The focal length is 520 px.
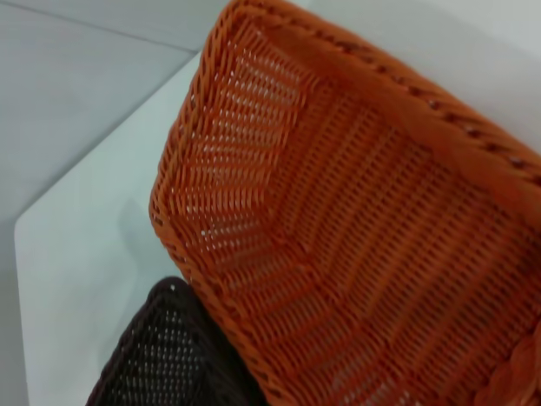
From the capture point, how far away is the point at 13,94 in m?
0.539

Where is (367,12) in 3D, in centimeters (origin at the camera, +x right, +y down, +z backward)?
(6.9, -13.5, -37.5)

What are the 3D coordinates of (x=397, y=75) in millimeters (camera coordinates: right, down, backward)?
(63, -63, -260)

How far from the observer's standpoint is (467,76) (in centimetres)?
32.1

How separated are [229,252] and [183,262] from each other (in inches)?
1.39

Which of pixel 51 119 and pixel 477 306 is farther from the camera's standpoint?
pixel 51 119

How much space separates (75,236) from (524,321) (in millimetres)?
603

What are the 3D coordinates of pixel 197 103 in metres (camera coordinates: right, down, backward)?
(-0.050, -0.068, -0.364)

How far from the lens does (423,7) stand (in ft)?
1.129

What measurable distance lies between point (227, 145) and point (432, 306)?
7.24 inches

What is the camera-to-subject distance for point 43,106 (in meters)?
0.573

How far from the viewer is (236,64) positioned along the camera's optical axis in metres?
0.355

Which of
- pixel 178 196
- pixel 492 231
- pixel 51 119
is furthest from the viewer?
pixel 51 119

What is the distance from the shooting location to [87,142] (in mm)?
676

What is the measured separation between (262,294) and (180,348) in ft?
0.356

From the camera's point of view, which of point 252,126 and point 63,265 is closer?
point 252,126

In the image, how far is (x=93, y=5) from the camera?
1.390 ft

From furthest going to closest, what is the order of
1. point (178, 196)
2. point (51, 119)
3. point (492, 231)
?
point (51, 119)
point (178, 196)
point (492, 231)

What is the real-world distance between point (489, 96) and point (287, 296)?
7.26 inches

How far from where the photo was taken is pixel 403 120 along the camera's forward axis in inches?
12.23

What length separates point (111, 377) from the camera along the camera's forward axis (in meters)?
0.444

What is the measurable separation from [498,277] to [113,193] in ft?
1.591
